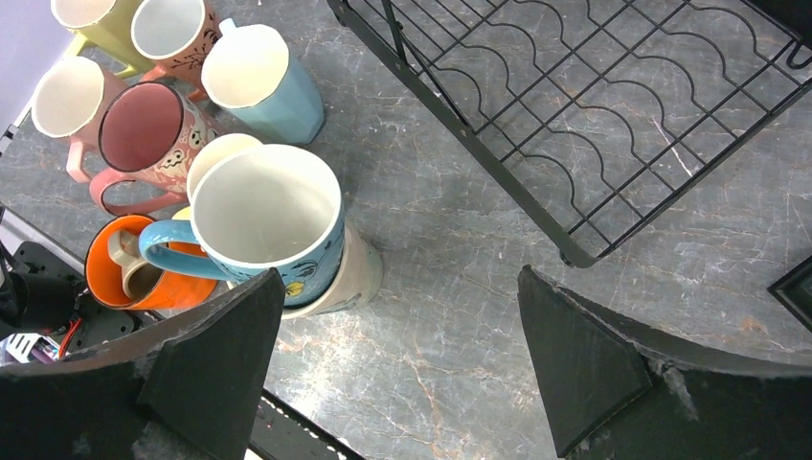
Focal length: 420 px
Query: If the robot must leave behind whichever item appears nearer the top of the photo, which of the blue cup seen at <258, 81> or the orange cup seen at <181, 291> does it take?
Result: the orange cup
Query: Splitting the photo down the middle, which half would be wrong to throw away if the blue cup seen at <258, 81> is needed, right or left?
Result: left
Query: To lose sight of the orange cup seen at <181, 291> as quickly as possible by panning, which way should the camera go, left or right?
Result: right
